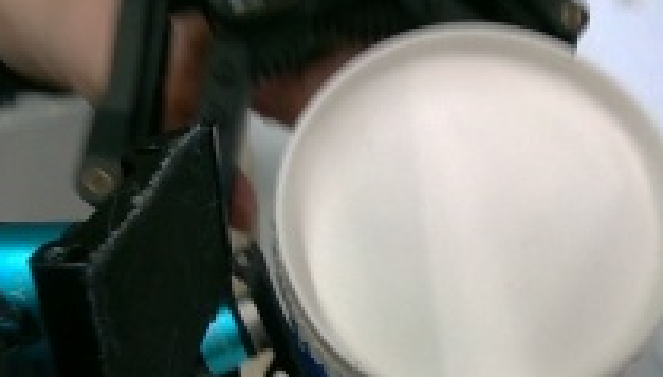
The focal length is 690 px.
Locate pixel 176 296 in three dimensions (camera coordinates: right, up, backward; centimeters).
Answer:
(-1.8, -1.3, -8.5)

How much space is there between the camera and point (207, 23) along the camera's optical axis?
16.8 centimetres

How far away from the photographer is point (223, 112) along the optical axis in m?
0.150

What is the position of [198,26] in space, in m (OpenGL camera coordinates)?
(-0.031, 0.039, -0.171)

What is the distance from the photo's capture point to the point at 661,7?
15.93 inches

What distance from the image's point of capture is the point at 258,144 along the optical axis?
0.372 m

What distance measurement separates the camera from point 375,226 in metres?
0.094

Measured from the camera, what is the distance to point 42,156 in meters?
1.469

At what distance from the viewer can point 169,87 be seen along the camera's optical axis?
0.171 m

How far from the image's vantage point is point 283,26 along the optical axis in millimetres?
164

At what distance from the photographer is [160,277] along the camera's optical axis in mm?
81

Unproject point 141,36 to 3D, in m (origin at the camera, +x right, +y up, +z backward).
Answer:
(-0.040, 0.032, -0.153)
